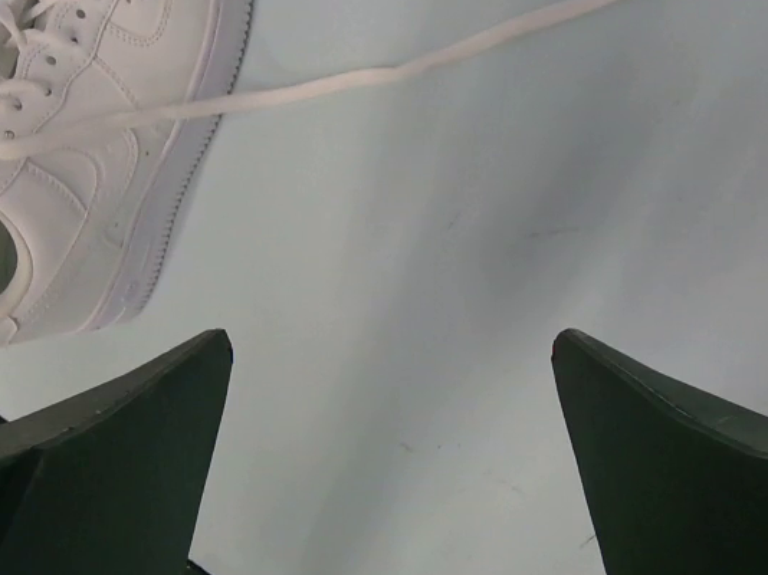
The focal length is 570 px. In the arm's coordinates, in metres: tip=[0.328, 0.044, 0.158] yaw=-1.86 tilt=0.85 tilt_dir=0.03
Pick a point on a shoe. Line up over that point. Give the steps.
Shoe: at (127, 19)
Going straight down, the gripper lands at: (489, 282)
Gap right in the image ≈ -0.161 m
Gap up in the image ≈ 0.127 m
Image right, in the arm's axes = (cos(yaw), sin(yaw)) = (cos(-1.86), sin(-1.86)) = (-0.285, -0.958)
Image up, in the arm's axes = (-sin(yaw), cos(yaw)) = (0.958, -0.285)
Move = gap right × image right + gap up × image up = -0.161 × (-0.285, -0.958) + 0.127 × (0.958, -0.285) = (0.168, 0.118) m
New position = tip + move = (0.328, 0.044) + (0.168, 0.118) = (0.496, 0.162) m
Length of the move = √(0.168² + 0.118²) = 0.205 m
Already lined up (within 0.02 m)? 0.205 ≥ 0.02, so no
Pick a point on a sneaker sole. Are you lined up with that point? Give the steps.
Sneaker sole: at (163, 213)
Going straight down, the gripper lands at: (489, 282)
Gap right in the image ≈ -0.188 m
Gap up in the image ≈ 0.036 m
Image right, in the arm's axes = (cos(yaw), sin(yaw)) = (cos(-1.86), sin(-1.86)) = (-0.285, -0.958)
Image up, in the arm's axes = (-sin(yaw), cos(yaw)) = (0.958, -0.285)
Move = gap right × image right + gap up × image up = -0.188 × (-0.285, -0.958) + 0.036 × (0.958, -0.285) = (0.088, 0.170) m
New position = tip + move = (0.328, 0.044) + (0.088, 0.170) = (0.416, 0.214) m
Length of the move = √(0.088² + 0.170²) = 0.191 m
Lined up (within 0.02 m)? 0.191 ≥ 0.02, so no
